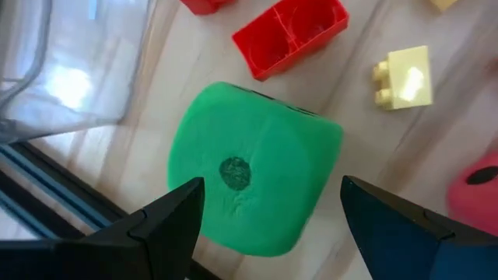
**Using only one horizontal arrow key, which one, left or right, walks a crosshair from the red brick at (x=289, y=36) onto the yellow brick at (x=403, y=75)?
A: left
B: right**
B

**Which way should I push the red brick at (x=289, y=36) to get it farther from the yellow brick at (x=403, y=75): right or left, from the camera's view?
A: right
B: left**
B

